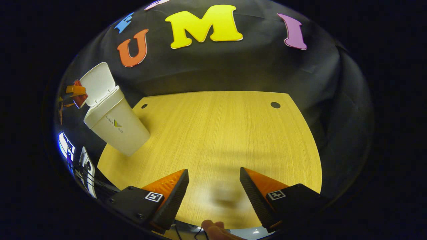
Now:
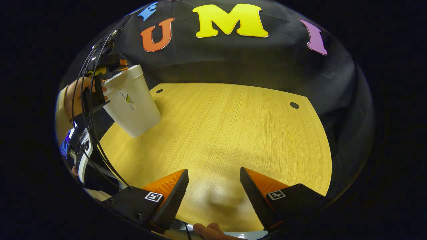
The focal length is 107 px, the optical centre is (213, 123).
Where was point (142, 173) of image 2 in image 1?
hidden
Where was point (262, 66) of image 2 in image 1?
[239, 70]
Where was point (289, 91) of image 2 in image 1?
[269, 91]
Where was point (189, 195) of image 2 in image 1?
[188, 201]
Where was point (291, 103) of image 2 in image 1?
[271, 103]
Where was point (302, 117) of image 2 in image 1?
[283, 116]
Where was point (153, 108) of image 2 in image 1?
[140, 128]
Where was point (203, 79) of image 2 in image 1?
[184, 89]
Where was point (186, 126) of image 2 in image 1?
[174, 140]
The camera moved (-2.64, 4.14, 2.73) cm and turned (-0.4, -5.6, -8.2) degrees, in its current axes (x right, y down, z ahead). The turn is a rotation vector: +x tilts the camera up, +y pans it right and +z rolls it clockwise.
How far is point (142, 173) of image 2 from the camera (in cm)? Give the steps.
Same point in image 1: hidden, so can't triangulate
Depth by eye ≈ 25.4 cm
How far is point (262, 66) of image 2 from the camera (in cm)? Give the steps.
Same point in image 1: (239, 70)
Lens distortion: too large to triangulate
Depth by eye ≈ 43.1 cm
